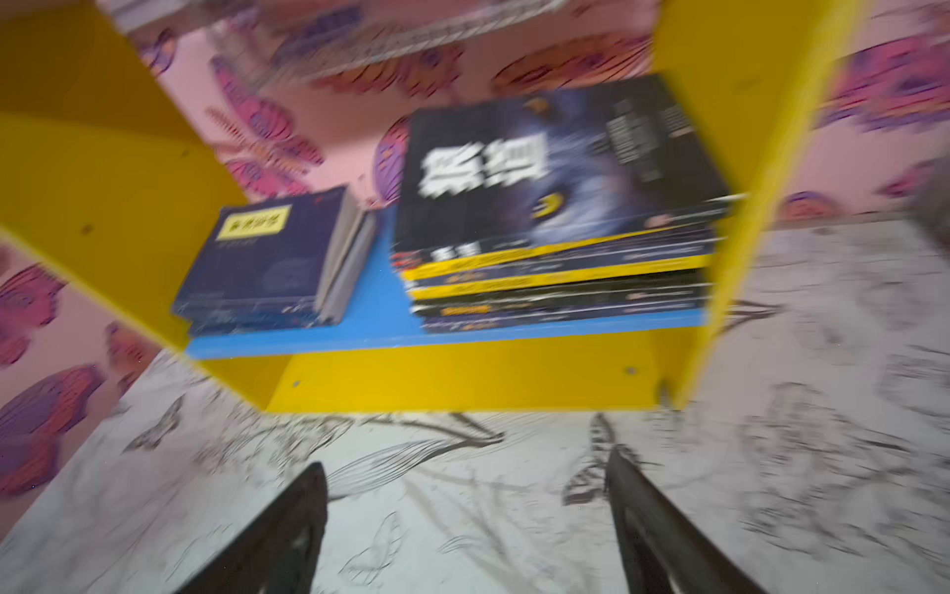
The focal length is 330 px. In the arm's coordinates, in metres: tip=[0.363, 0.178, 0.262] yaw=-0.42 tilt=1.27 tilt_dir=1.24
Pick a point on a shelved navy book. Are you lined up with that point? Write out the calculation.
Shelved navy book: pixel (282, 256)
Going straight down, the gripper lands at: (555, 586)
Error right in the image ≈ -0.203 m
Error up in the image ≈ 0.227 m
Image right, in the arm's axes = (cos(yaw), sin(yaw)) = (cos(-0.42), sin(-0.42)) = (0.913, -0.408)
Image up, in the arm's axes = (-sin(yaw), cos(yaw)) = (0.408, 0.913)
Move = error right × image right + error up × image up = -0.203 × (0.913, -0.408) + 0.227 × (0.408, 0.913) = (-0.093, 0.290) m
New position = tip + move = (0.363, 0.178) + (-0.093, 0.290) = (0.270, 0.468) m
Length of the move = √((-0.093)² + 0.290²) = 0.305 m
Lined up (within 0.02 m)? 0.305 ≥ 0.02, so no
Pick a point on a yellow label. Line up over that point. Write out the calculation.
Yellow label: pixel (265, 221)
Going straight down, the gripper lands at: (555, 586)
Error right in the image ≈ -0.238 m
Error up in the image ≈ 0.279 m
Image right, in the arm's axes = (cos(yaw), sin(yaw)) = (cos(-0.42), sin(-0.42)) = (0.913, -0.408)
Image up, in the arm's axes = (-sin(yaw), cos(yaw)) = (0.408, 0.913)
Move = error right × image right + error up × image up = -0.238 × (0.913, -0.408) + 0.279 × (0.408, 0.913) = (-0.103, 0.352) m
New position = tip + move = (0.363, 0.178) + (-0.103, 0.352) = (0.260, 0.530) m
Length of the move = √((-0.103)² + 0.352²) = 0.367 m
Lined up before moving (within 0.02 m)? 0.367 ≥ 0.02, so no
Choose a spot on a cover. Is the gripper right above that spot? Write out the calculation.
Cover: pixel (539, 174)
Going straight down, the gripper lands at: (555, 586)
Error right in the image ≈ 0.049 m (as if seen from straight overhead; perspective puts the point's pixel left of the landing spot)
Error up in the image ≈ 0.187 m
Image right, in the arm's axes = (cos(yaw), sin(yaw)) = (cos(-0.42), sin(-0.42)) = (0.913, -0.408)
Image up, in the arm's axes = (-sin(yaw), cos(yaw)) = (0.408, 0.913)
Move = error right × image right + error up × image up = 0.049 × (0.913, -0.408) + 0.187 × (0.408, 0.913) = (0.121, 0.151) m
New position = tip + move = (0.363, 0.178) + (0.121, 0.151) = (0.484, 0.329) m
Length of the move = √(0.121² + 0.151²) = 0.193 m
Lined up (within 0.02 m)? 0.193 ≥ 0.02, so no
